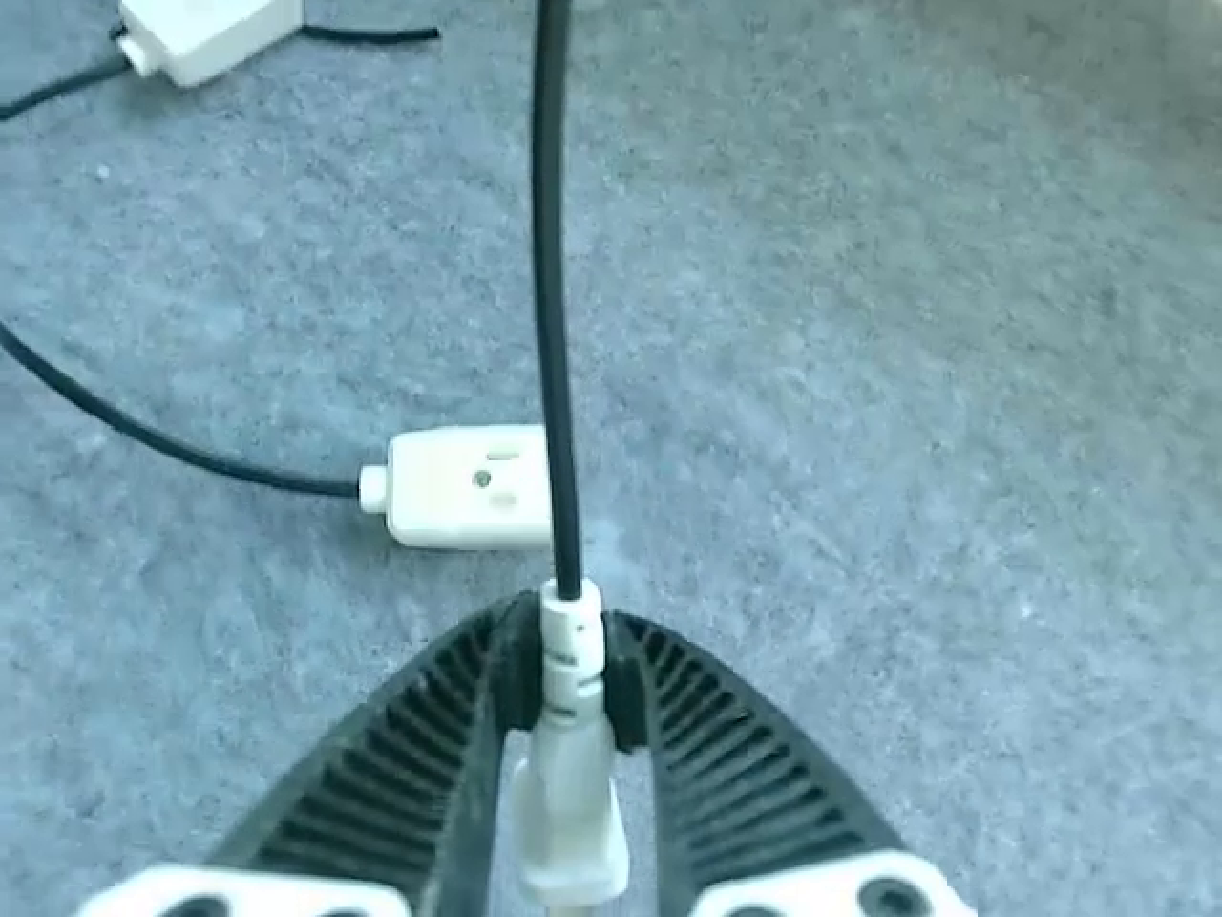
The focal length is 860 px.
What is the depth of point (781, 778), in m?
0.089
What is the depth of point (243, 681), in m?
0.219
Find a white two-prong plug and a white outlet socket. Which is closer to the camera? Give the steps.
White two-prong plug: pixel (568, 791), depth ≈ 12.1 cm
White outlet socket: pixel (472, 488), depth ≈ 21.8 cm
Comparison: 12.1 < 21.8
Closer: white two-prong plug
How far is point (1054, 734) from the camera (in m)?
0.235
